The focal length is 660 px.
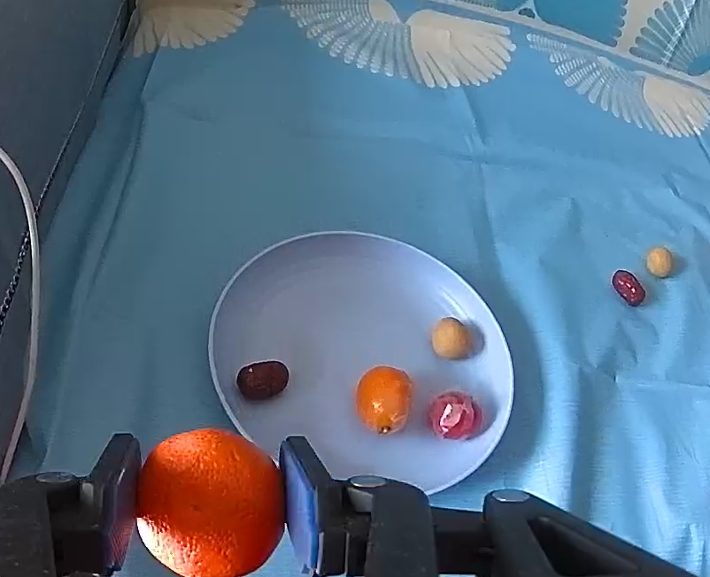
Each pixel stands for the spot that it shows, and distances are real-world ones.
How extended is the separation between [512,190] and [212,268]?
279mm

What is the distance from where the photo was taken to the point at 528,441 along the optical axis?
1.358 feet

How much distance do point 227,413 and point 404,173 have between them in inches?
10.67

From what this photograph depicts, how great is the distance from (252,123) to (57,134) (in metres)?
0.176

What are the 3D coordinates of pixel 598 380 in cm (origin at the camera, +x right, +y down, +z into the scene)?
(17.9, 6.5, 45.6)

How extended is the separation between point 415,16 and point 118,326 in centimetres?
50.3

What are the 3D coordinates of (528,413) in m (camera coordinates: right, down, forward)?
(0.118, 0.082, 0.426)

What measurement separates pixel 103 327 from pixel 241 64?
331mm

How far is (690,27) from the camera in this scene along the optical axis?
0.733 m

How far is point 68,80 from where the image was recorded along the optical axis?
0.441 m

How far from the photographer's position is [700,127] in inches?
28.13

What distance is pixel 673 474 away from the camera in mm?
422

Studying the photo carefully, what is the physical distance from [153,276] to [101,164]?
0.126 m

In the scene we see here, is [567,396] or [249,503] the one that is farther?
[567,396]

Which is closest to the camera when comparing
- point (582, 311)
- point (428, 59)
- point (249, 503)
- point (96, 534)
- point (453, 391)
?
point (96, 534)

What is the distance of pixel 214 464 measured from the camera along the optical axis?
0.432 ft

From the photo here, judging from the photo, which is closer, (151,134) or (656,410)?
(656,410)

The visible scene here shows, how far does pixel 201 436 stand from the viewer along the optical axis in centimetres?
13.8

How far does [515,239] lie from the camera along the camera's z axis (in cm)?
53.2

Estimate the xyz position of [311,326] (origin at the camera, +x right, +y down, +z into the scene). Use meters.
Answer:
(-0.028, 0.025, 0.427)

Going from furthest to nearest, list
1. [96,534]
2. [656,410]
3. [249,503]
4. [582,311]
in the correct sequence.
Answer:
1. [582,311]
2. [656,410]
3. [249,503]
4. [96,534]

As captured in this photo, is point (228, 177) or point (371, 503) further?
point (228, 177)

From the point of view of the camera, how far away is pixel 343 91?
23.81 inches
